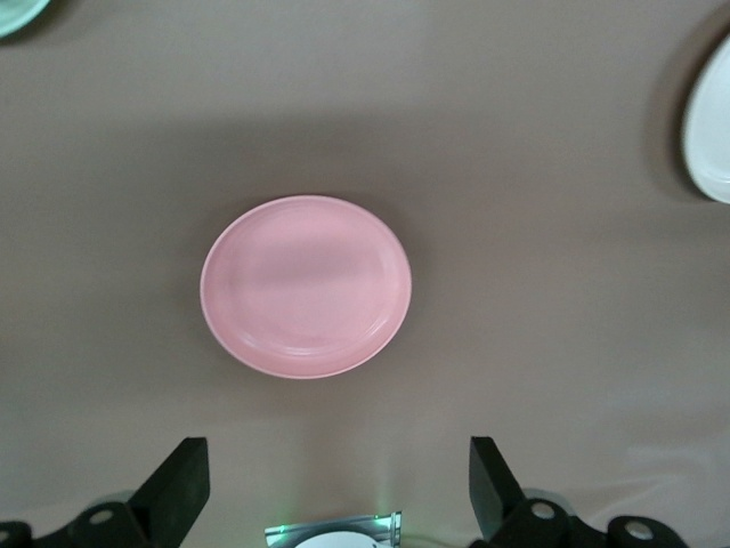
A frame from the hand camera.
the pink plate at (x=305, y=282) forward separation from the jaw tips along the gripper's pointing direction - 10.9 in
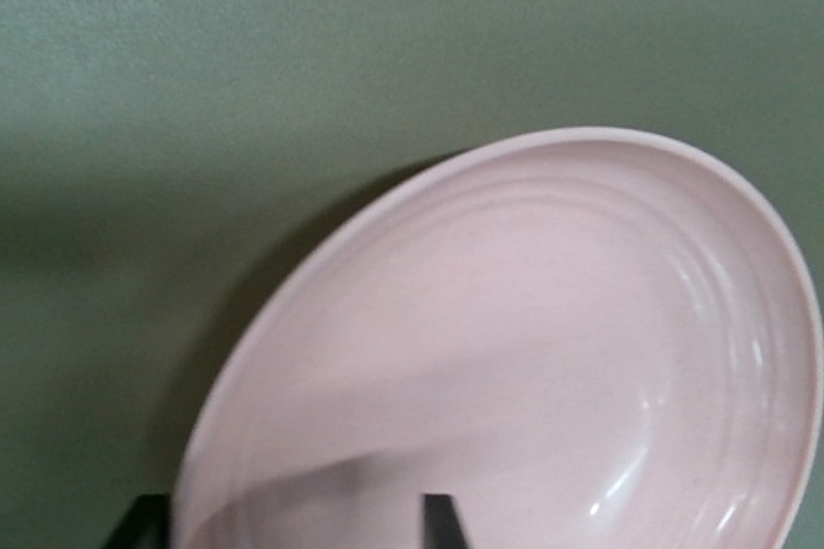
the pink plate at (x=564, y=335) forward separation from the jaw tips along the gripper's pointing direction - 0.8 in
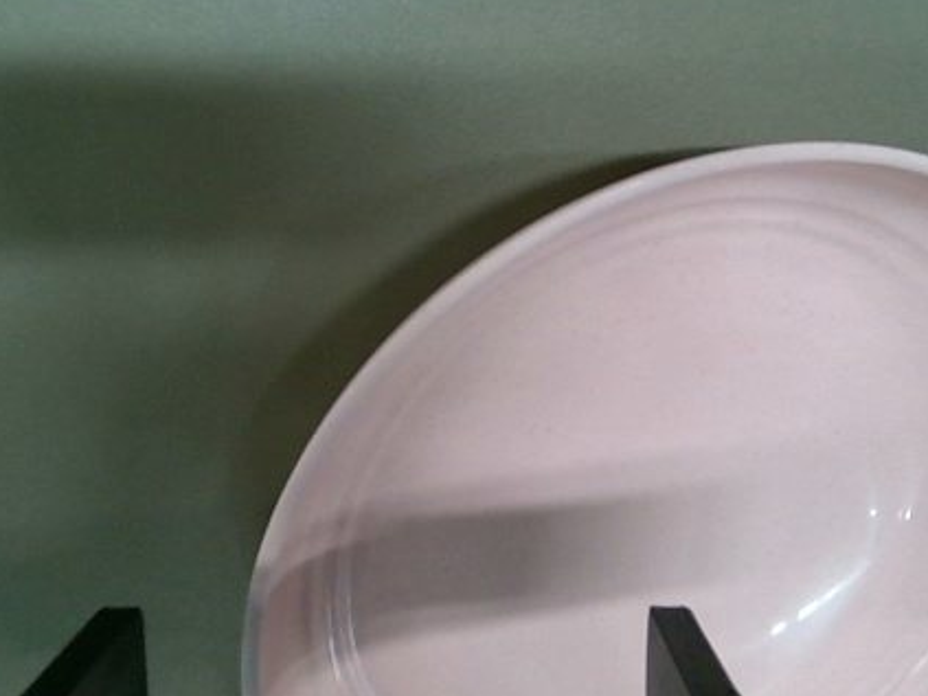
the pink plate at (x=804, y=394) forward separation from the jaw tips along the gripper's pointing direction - 1.0 in
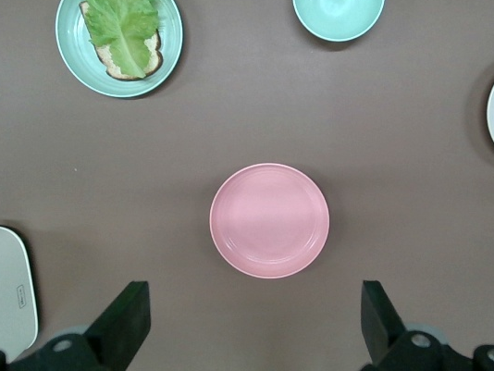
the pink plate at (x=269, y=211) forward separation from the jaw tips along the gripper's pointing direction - 17.4 in
